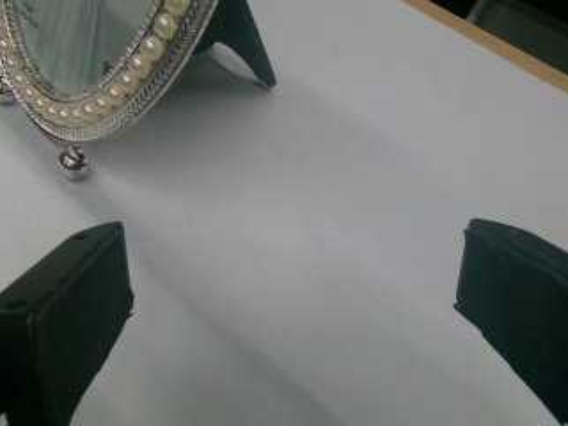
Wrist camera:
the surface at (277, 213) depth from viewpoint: 173 millimeters
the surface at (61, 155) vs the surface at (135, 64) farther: the surface at (61, 155)
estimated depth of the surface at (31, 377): 55 millimeters
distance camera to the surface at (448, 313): 167 millimeters
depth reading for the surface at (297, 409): 126 millimeters
